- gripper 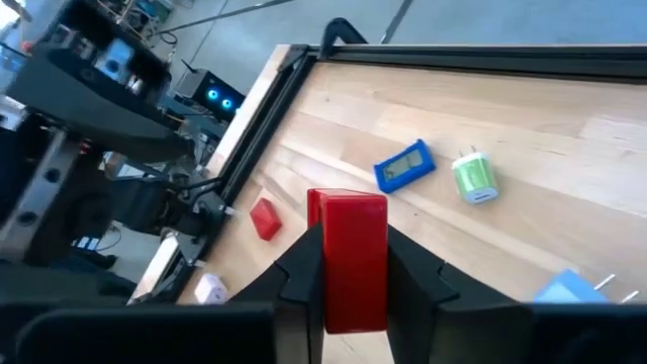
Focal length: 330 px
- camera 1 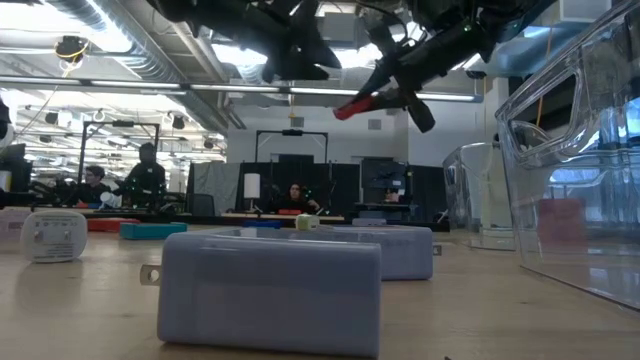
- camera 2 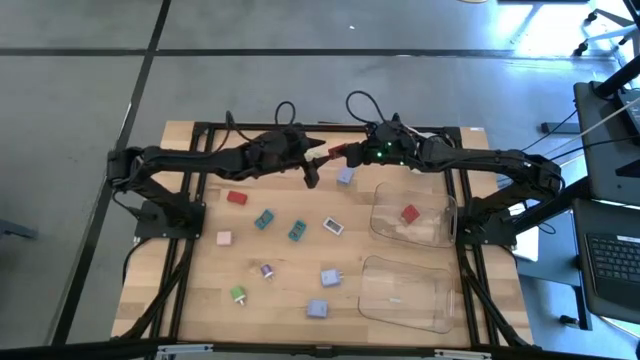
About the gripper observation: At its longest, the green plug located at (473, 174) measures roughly 4cm.
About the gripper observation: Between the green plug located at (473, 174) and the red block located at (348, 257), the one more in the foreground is the red block.
